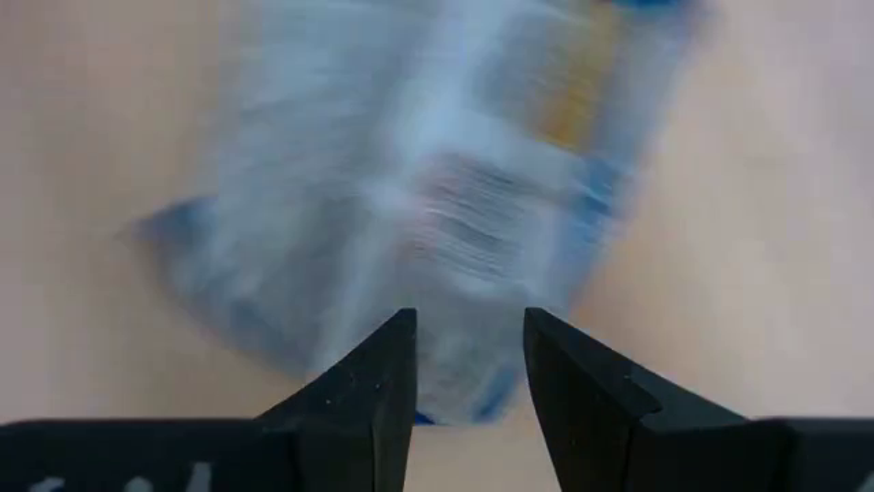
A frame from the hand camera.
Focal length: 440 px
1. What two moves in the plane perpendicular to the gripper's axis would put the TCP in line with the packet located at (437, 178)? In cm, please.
0.9 centimetres to the left and 2.7 centimetres up
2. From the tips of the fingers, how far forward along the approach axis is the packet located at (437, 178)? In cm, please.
approx. 4.6 centimetres
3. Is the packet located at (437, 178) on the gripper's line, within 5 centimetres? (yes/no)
yes
